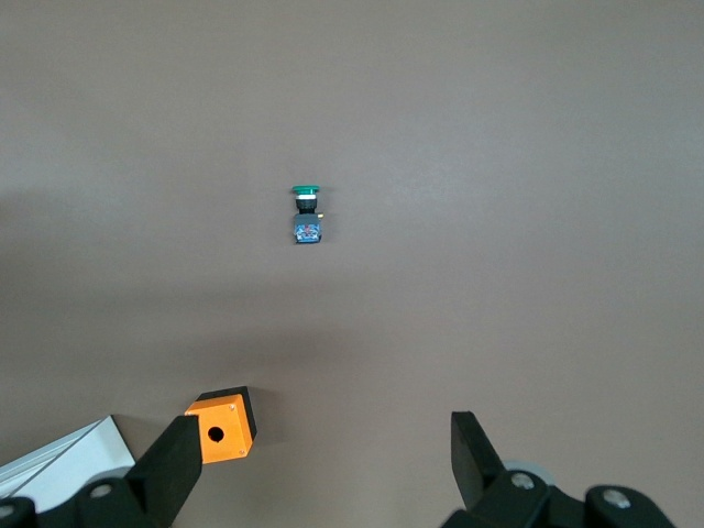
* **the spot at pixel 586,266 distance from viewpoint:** 614 mm
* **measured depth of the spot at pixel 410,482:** 653 mm
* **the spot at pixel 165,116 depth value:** 592 mm
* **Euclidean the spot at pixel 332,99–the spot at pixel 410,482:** 581 mm
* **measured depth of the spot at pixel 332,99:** 589 mm
